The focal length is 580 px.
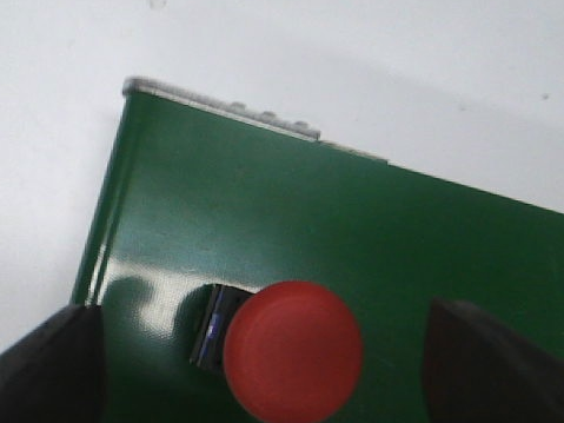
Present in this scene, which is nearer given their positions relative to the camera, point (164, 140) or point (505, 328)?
point (505, 328)

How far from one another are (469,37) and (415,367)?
0.202 meters

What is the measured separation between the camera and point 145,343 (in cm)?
21.1

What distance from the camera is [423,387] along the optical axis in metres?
0.120

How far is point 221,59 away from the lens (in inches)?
11.94

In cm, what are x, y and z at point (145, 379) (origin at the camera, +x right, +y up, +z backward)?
(-5.0, -6.1, -21.0)

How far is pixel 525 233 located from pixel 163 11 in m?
0.206

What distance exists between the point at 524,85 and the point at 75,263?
0.887 ft

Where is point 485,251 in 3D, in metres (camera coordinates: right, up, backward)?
(0.087, -0.017, -0.250)

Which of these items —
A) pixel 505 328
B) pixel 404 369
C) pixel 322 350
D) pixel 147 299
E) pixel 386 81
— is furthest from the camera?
pixel 386 81

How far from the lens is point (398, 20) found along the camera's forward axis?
330 mm

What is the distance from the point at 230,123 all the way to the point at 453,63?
170mm

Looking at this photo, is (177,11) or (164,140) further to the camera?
(177,11)

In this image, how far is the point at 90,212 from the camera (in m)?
0.277

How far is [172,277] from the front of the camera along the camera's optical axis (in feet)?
0.710

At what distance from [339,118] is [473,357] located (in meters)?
0.229

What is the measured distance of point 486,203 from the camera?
0.252m

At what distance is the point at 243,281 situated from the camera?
22.3cm

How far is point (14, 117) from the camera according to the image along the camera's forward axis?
0.896ft

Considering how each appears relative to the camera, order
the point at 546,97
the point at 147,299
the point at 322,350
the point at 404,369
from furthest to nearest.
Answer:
the point at 546,97, the point at 404,369, the point at 147,299, the point at 322,350

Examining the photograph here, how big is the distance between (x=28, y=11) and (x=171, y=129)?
0.396 ft

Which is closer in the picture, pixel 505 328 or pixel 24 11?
pixel 505 328

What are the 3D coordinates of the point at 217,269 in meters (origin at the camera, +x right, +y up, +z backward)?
(-0.025, -0.022, -0.221)
